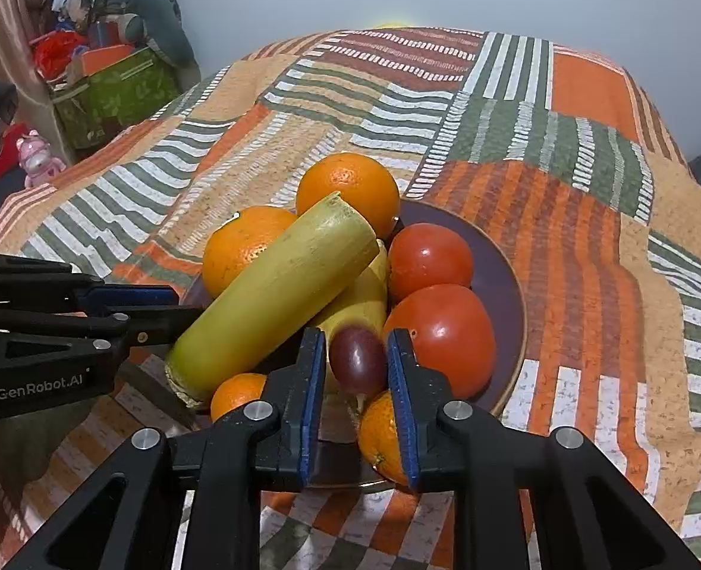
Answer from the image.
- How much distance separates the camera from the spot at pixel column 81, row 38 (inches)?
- roughly 38.0in
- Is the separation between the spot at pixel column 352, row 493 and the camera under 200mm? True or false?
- true
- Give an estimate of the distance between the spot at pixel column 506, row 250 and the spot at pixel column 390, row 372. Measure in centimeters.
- roughly 16.6cm
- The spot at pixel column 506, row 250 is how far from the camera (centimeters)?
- roughly 23.2cm
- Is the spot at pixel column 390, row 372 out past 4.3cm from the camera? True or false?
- true
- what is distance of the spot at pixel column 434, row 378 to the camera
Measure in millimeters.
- roughly 93mm
